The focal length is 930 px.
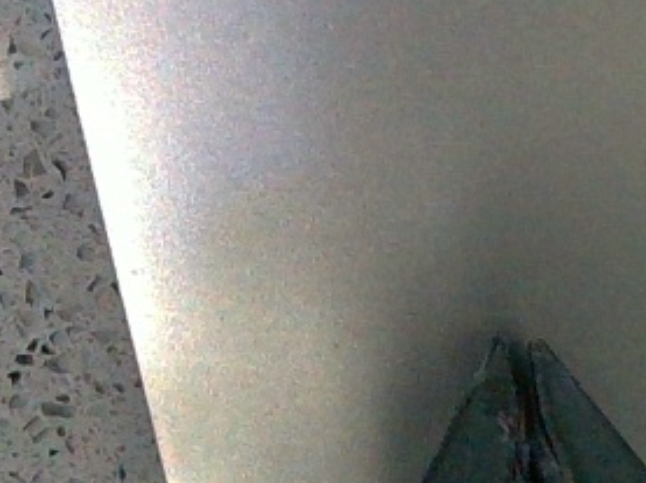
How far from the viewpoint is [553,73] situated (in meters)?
0.10

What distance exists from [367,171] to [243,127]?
0.01m

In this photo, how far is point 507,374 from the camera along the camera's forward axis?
8.9 centimetres

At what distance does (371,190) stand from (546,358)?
0.090 feet

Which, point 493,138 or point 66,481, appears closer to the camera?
point 493,138

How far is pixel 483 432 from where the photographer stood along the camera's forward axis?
0.08 metres

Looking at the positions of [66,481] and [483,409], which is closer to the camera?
[483,409]

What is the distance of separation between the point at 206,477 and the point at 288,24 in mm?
57

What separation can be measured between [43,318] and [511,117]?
0.06 metres

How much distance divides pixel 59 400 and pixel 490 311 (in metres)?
0.06

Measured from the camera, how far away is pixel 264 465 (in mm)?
117

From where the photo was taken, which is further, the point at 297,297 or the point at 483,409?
the point at 297,297

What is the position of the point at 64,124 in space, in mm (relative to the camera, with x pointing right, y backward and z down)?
(-30, -110, -14)

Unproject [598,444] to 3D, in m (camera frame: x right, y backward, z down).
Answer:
(0.024, -0.080, 0.018)

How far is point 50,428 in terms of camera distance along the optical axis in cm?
12.2

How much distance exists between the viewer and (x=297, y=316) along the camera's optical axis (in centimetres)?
10.9

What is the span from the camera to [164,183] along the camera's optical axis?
10.8 cm

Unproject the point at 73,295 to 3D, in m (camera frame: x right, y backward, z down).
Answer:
(-0.030, -0.116, 0.006)

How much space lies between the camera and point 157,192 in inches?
4.30

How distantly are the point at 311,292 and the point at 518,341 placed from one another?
0.02 metres

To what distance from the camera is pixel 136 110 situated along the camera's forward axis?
107 millimetres
